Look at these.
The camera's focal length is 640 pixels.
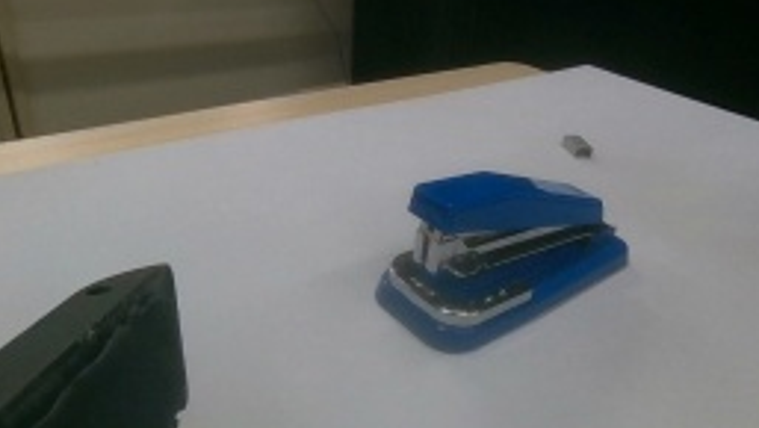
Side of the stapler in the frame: right.
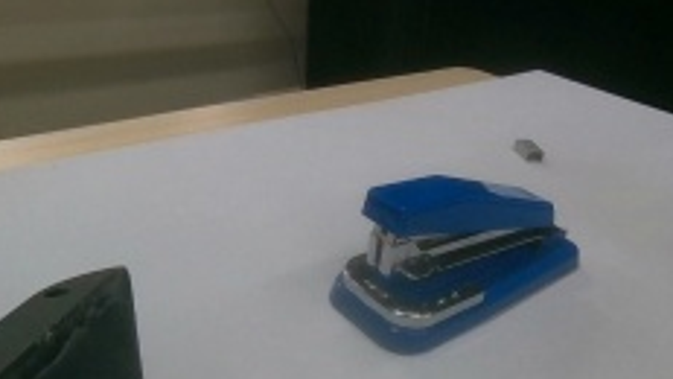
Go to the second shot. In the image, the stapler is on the right.
